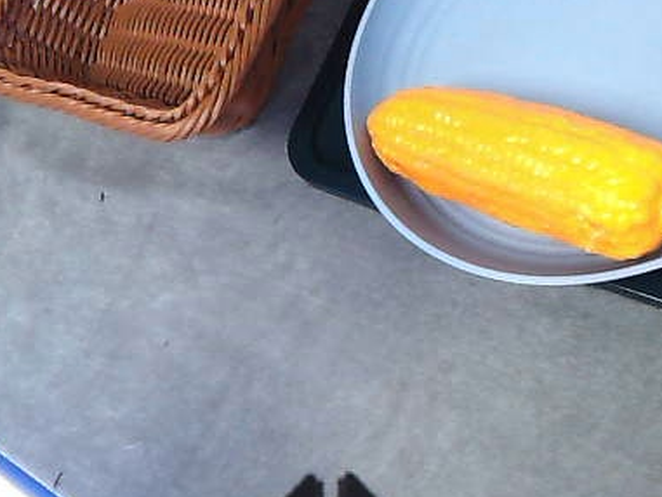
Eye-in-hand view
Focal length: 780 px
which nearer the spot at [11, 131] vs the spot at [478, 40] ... the spot at [478, 40]
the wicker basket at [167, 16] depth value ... 47 centimetres
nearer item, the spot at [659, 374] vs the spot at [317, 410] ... the spot at [659, 374]
